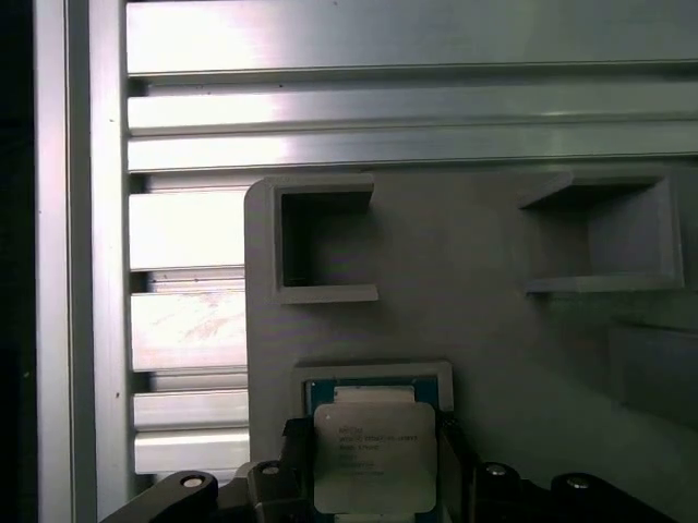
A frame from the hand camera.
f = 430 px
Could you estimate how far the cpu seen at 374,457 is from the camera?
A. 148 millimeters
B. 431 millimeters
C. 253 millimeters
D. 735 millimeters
A. 148 millimeters

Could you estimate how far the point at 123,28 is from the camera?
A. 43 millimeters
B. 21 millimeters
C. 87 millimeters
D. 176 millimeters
D. 176 millimeters

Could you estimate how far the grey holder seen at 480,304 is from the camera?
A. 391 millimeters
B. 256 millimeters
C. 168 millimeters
C. 168 millimeters

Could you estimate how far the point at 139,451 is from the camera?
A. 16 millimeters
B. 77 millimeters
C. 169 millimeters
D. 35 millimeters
C. 169 millimeters

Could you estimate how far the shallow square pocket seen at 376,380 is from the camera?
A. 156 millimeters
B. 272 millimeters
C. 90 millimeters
A. 156 millimeters

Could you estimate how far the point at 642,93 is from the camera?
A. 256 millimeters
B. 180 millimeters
B. 180 millimeters

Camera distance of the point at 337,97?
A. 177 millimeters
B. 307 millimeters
A. 177 millimeters

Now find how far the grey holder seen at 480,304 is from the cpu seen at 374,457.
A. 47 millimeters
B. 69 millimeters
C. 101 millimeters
B. 69 millimeters

